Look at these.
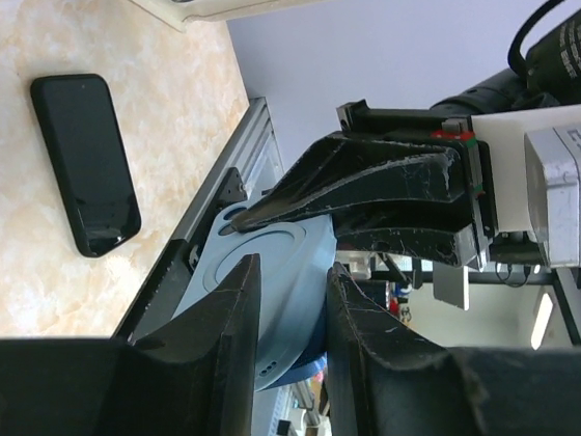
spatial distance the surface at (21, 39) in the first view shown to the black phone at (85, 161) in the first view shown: 98 mm
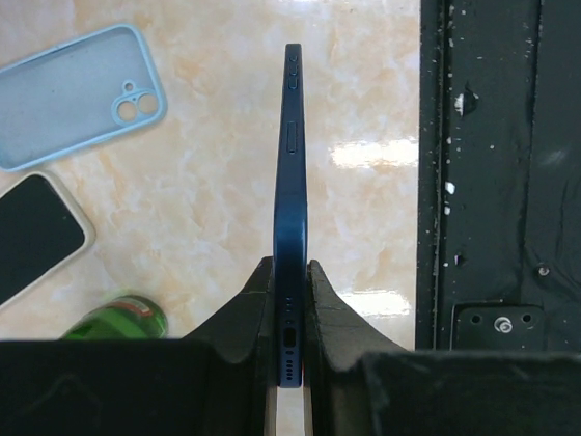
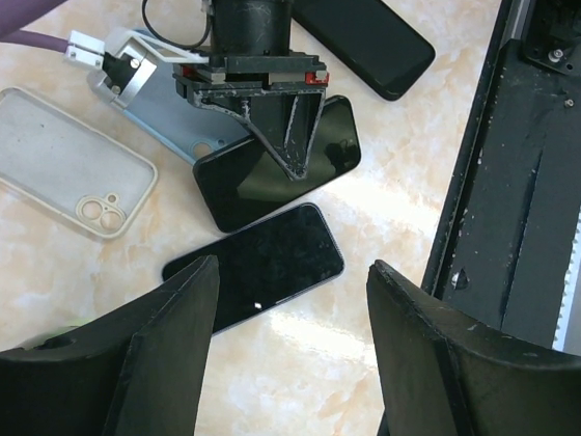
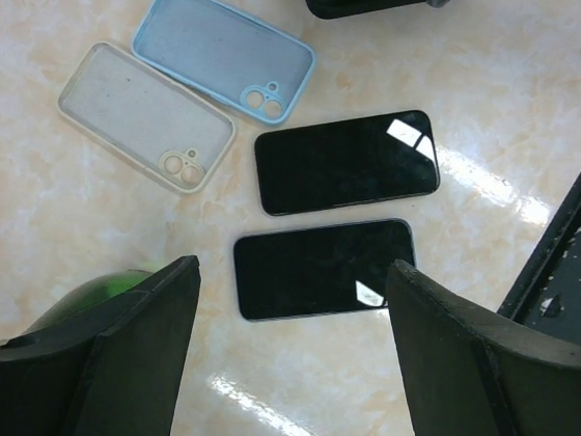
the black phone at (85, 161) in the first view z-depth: 338 mm
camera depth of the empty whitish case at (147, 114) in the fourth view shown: 349 mm
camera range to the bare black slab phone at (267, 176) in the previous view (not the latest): 344 mm
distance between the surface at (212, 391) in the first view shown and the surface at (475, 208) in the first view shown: 162 mm
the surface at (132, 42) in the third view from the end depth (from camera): 310 mm
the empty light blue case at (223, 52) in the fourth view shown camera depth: 348 mm
